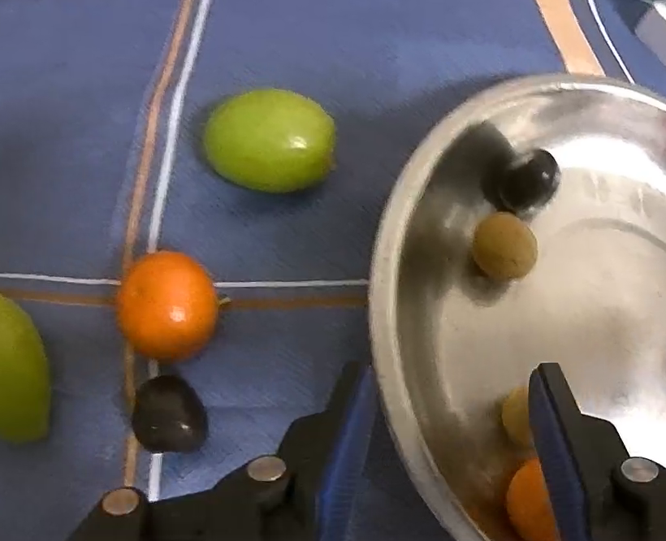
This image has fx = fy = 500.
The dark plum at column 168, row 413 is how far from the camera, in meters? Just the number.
0.149
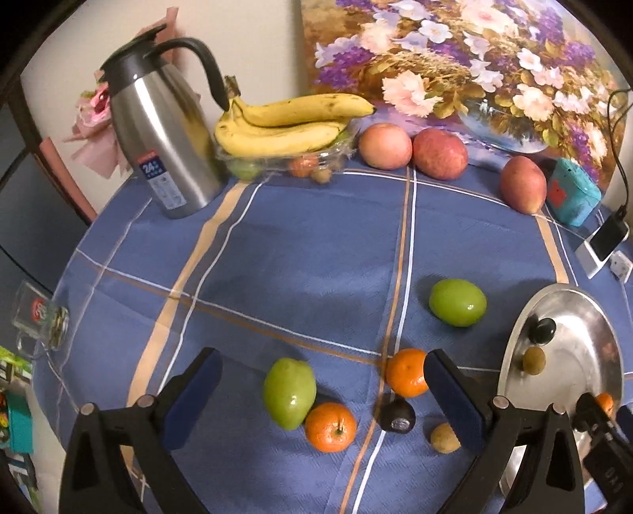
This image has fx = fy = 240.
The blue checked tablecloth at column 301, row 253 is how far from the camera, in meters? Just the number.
0.240
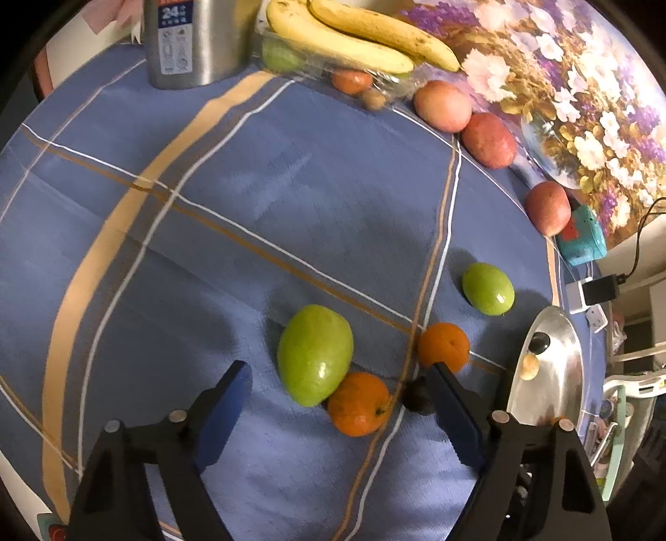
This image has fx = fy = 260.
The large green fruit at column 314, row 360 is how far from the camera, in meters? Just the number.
0.117
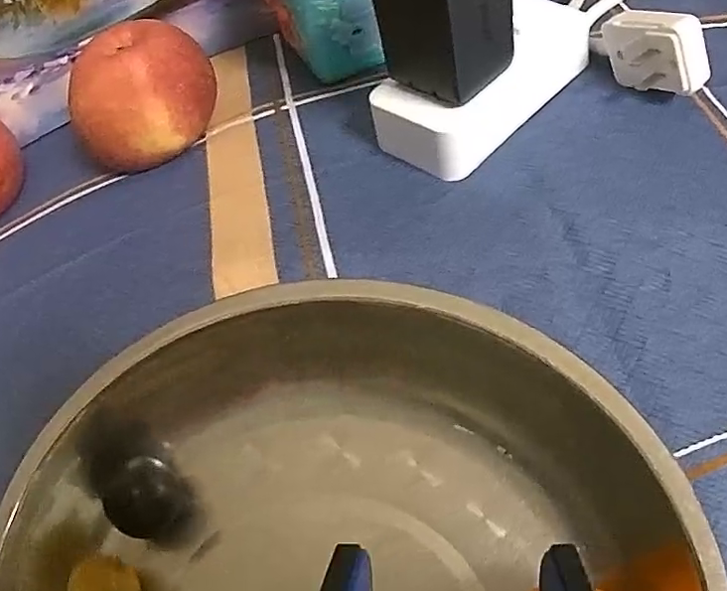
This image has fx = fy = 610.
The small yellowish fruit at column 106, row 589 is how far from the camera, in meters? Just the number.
0.163
